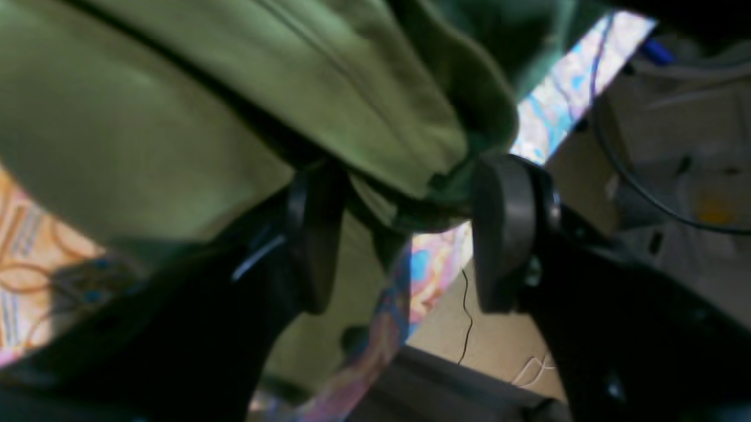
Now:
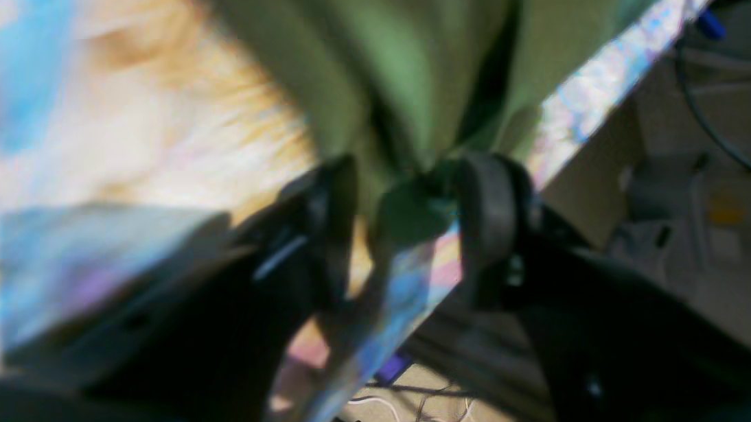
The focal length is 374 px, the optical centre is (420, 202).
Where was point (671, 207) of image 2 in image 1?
[660, 212]
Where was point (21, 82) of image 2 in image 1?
out of view
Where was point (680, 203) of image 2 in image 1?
[668, 207]
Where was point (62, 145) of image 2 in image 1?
out of view
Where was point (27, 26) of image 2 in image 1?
out of view
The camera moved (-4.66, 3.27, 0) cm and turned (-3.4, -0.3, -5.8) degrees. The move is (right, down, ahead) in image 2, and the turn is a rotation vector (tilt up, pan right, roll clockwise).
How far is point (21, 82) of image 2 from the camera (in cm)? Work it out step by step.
In image 1: out of view, so can't triangulate
Estimated depth ≈ 7.1 cm
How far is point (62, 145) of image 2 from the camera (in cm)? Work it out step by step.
In image 1: out of view, so can't triangulate
Estimated depth ≈ 7.5 cm
